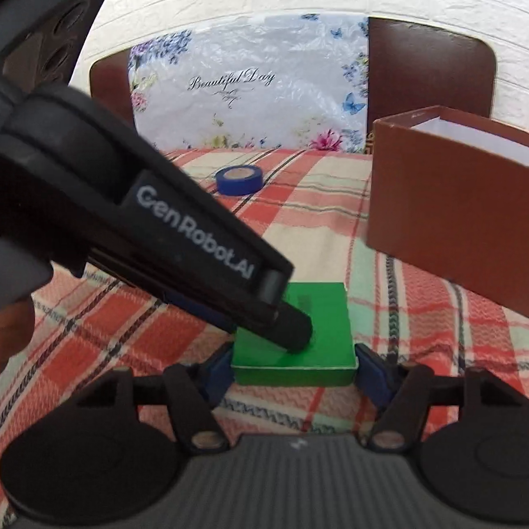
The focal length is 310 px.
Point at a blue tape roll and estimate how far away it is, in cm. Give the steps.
Pixel: (239, 180)
Edge pixels: (215, 182), (263, 179)
Size in the image = √((263 − 215)² + (182 − 179)²) = 48 px
Physical size ≈ 5.3 cm
Distance = focal length × physical size ÷ size in the image = 310 × 5.3 ÷ 48 = 34.2 cm
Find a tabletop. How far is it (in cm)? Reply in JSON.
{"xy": [332, 242], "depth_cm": 24.3}
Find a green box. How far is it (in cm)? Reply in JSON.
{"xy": [329, 337], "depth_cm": 12.7}
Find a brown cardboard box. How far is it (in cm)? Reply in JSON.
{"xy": [496, 225], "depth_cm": 16.0}
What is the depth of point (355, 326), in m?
0.17
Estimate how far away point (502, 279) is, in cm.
17.5
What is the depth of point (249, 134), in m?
0.49
